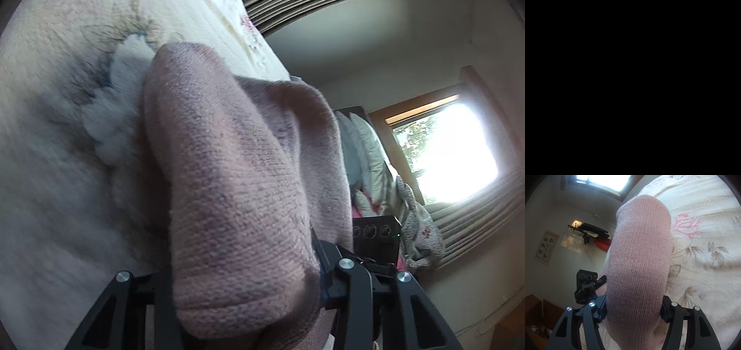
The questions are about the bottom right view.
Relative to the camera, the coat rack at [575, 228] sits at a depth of 1.49 metres.
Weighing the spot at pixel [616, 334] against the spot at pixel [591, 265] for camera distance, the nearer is the spot at pixel [616, 334].
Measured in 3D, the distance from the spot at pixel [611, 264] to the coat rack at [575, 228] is 2.18 metres.
